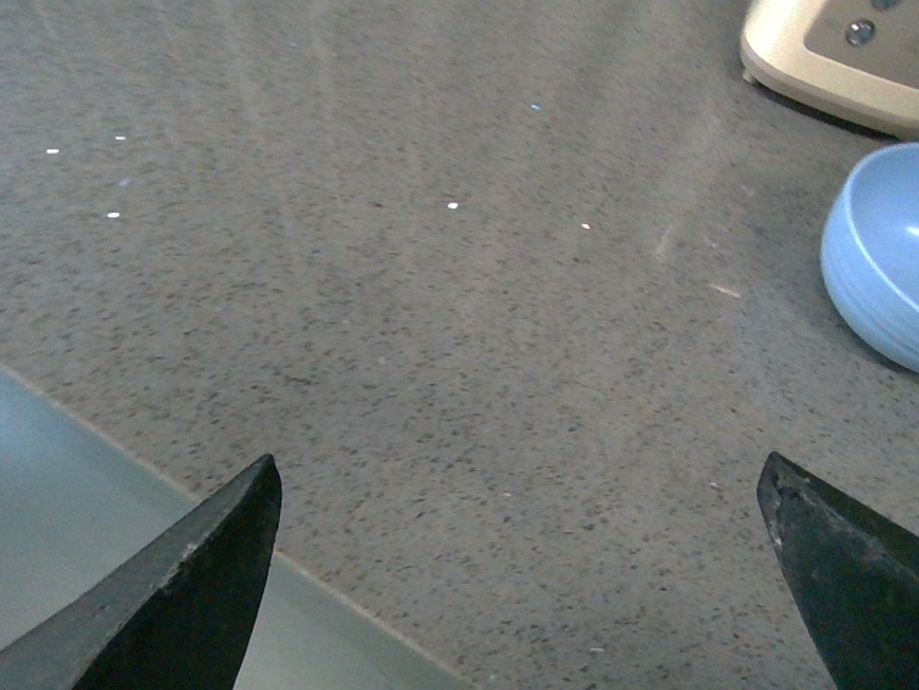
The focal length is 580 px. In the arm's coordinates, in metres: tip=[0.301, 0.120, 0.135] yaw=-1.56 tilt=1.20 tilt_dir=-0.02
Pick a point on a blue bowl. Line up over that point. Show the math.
Blue bowl: at (853, 250)
Where the gripper would land: (445, 647)
Gap right in the picture ≈ 0.177 m
Gap up in the picture ≈ 0.153 m
Picture right, in the arm's axes = (cos(yaw), sin(yaw)) = (cos(-1.56), sin(-1.56)) = (0.011, -1.000)
Picture up, in the arm's axes = (-sin(yaw), cos(yaw)) = (1.000, 0.011)
Move = gap right × picture right + gap up × picture up = 0.177 × (0.011, -1.000) + 0.153 × (1.000, 0.011) = (0.155, -0.175) m
New position = tip + move = (0.301, 0.120) + (0.155, -0.175) = (0.456, -0.055) m
Distance to move = √(0.155² + (-0.175)²) = 0.234 m
Lined up before the move (within 0.02 m)? 0.234 ≥ 0.02, so no
